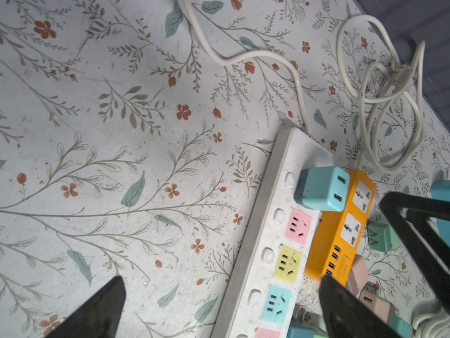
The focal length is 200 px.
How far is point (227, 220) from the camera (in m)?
0.229
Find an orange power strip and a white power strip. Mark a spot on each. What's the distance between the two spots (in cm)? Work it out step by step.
Orange power strip: pixel (340, 227), depth ≈ 26.2 cm
White power strip: pixel (255, 315), depth ≈ 20.5 cm
Gap in the image plane ≈ 14.3 cm
Depth gap = 26.2 - 20.5 = 5.7 cm
Straight-line distance = sqrt(gap in the image plane^2 + depth gap^2) = sqrt(14.3^2 + 5.7^2) = 15.4 cm
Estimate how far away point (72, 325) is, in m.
0.066
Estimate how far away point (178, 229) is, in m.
0.205
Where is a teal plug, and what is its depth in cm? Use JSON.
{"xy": [323, 184], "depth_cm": 20.2}
